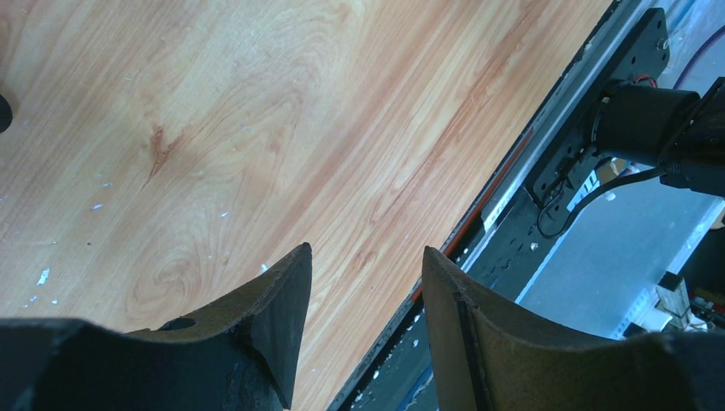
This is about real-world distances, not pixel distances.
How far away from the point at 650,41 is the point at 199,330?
0.43 meters

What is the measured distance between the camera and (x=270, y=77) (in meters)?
0.18

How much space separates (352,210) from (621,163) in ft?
1.03

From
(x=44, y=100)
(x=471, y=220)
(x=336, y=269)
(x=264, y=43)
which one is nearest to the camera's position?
(x=44, y=100)

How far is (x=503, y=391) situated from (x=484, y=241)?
0.903ft

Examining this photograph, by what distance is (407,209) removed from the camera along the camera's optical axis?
260 mm

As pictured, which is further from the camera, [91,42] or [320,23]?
[320,23]

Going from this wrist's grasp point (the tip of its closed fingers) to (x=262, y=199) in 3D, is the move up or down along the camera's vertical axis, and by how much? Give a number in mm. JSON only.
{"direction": "up", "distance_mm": 23}

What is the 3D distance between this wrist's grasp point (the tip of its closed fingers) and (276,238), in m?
0.08

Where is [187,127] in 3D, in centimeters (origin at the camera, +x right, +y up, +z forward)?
(-8.3, 3.8, 16.8)

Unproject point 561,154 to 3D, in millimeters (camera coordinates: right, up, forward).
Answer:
(169, 48, 324)

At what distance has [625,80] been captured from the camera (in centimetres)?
32.5

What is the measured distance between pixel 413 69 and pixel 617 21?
224 millimetres

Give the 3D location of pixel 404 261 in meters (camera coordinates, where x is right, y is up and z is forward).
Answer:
(0.027, -0.039, 0.278)

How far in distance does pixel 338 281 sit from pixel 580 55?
26.8 centimetres

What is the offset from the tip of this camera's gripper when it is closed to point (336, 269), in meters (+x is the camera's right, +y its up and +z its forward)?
(-0.021, -0.023, 0.097)

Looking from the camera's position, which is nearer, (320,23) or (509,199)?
(320,23)

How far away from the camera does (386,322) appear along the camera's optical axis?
0.29 metres

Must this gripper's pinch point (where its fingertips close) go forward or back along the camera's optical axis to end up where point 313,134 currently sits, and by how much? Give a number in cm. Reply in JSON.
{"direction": "forward", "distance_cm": 5.3}

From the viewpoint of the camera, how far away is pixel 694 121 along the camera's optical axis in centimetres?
25.4

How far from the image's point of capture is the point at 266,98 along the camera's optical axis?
0.598ft

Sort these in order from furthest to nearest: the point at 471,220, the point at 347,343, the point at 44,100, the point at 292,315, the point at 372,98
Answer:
the point at 471,220
the point at 347,343
the point at 372,98
the point at 44,100
the point at 292,315

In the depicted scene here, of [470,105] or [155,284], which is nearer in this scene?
[155,284]

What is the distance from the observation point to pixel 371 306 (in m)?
0.28

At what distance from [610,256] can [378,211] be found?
0.39m

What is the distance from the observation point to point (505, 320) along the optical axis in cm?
7.7

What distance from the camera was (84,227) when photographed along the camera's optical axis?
0.529 ft
